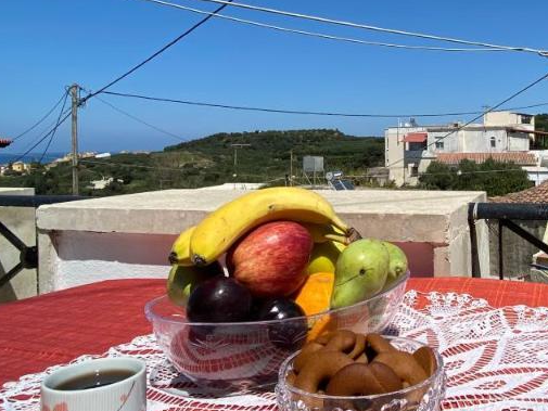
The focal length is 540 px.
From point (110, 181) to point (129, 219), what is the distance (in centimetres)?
2425

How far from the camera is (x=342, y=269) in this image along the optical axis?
89 centimetres

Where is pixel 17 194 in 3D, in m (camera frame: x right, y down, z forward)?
(-1.18, -0.08, 3.07)

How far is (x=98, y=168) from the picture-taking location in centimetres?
3094

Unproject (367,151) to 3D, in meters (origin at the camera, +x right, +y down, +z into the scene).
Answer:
(7.79, -4.41, 43.24)

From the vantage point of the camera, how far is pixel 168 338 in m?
0.91

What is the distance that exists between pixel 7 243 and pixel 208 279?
9.39 ft

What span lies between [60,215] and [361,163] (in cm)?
4016

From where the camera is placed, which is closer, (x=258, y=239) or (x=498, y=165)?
(x=258, y=239)

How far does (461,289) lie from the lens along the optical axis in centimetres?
143

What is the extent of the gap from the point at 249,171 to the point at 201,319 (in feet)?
87.1

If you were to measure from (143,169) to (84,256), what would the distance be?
1017 inches

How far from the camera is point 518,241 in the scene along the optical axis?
12323 millimetres

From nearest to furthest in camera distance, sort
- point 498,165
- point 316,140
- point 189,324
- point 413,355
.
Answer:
point 413,355 < point 189,324 < point 498,165 < point 316,140

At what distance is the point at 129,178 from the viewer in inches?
1062

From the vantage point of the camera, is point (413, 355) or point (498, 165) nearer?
point (413, 355)

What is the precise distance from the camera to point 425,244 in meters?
2.02

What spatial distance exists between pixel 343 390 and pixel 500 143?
133ft

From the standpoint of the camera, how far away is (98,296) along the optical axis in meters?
1.74

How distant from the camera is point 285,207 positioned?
0.97 meters

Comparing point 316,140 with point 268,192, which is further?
point 316,140

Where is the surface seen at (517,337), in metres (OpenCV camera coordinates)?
(0.47, 0.26, 1.01)

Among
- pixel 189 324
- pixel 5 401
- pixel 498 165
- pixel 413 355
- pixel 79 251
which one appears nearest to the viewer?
pixel 413 355
